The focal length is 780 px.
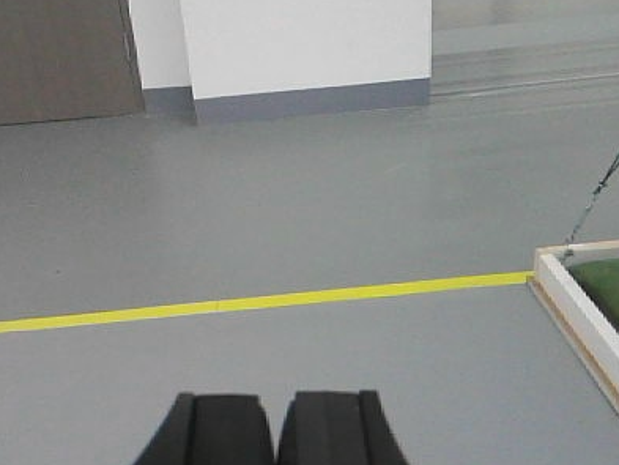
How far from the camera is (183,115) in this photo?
10.601 feet

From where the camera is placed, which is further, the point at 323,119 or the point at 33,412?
the point at 323,119

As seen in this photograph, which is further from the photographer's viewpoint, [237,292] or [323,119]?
[323,119]

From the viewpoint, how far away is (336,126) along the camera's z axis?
9.723ft

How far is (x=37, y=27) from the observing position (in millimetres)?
3131

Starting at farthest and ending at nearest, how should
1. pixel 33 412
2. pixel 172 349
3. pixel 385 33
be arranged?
1. pixel 385 33
2. pixel 172 349
3. pixel 33 412

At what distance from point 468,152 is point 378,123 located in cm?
43.5

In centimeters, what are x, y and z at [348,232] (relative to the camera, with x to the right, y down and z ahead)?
(10.9, 0.0, 216.9)

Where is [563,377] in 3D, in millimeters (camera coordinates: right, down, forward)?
(488, 280, 1527)

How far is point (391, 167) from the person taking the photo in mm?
2556

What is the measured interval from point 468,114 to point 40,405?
1.984m

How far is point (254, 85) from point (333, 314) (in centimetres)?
150.2

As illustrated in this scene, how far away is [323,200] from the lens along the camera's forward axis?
7.778 ft

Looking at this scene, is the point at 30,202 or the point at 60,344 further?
the point at 30,202

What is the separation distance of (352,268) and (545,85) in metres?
1.626

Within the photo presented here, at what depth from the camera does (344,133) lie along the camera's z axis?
2.886 meters

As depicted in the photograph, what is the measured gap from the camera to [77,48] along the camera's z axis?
317.6 cm

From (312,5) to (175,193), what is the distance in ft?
3.118

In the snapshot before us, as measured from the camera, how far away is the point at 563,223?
2135 mm

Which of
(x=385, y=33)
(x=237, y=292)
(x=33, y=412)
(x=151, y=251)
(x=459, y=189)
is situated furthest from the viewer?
(x=385, y=33)

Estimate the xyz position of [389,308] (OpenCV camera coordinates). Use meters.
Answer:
(0.184, 0.174, 1.797)

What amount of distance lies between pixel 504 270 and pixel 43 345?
3.626ft

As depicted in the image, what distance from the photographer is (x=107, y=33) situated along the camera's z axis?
124.38 inches
